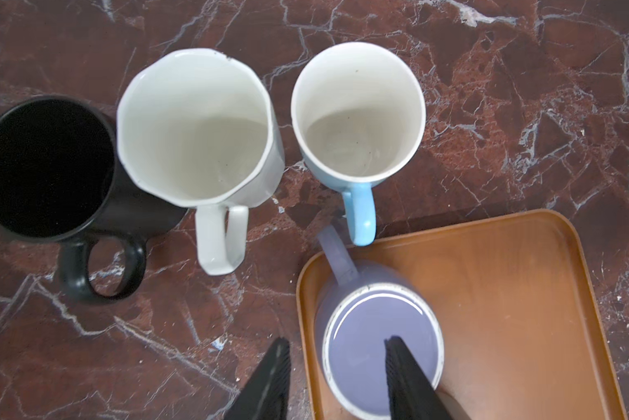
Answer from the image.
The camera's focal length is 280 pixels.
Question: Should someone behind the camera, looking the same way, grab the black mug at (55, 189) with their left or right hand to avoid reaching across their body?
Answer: left

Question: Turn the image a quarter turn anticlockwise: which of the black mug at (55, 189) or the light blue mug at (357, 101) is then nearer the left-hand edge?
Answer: the light blue mug

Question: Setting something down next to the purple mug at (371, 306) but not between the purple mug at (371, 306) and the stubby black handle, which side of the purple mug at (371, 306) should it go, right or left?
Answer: right

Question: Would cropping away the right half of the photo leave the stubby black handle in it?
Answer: yes

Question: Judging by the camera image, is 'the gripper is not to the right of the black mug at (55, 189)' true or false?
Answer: false

